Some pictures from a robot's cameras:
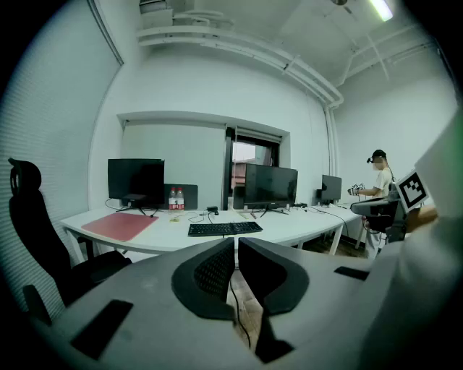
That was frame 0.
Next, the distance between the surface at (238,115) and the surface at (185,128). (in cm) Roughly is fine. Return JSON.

{"estimate_cm": 60}

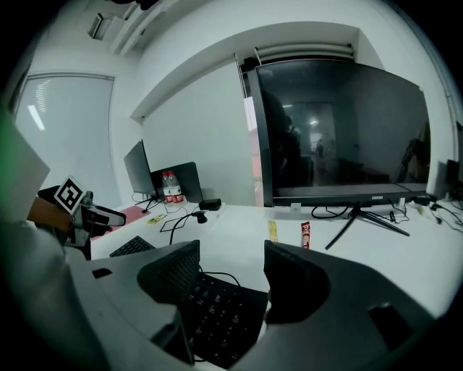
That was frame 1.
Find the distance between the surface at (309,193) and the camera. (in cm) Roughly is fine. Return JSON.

{"estimate_cm": 24}

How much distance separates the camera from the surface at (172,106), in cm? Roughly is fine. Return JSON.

{"estimate_cm": 77}

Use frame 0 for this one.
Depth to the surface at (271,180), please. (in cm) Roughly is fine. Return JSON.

{"estimate_cm": 98}

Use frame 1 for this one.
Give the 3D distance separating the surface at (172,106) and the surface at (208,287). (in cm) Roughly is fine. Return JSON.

{"estimate_cm": 120}

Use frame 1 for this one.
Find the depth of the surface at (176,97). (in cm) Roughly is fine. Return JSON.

{"estimate_cm": 73}

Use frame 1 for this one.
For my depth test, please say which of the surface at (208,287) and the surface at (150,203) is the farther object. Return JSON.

{"estimate": "surface at (150,203)"}

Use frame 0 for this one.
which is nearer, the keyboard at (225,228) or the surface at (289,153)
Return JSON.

{"estimate": "keyboard at (225,228)"}

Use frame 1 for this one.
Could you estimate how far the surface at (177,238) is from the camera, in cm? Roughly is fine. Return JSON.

{"estimate_cm": 33}

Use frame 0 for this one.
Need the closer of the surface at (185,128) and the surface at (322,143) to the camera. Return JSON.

{"estimate": "surface at (185,128)"}

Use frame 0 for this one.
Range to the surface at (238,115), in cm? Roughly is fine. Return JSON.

{"estimate_cm": 110}

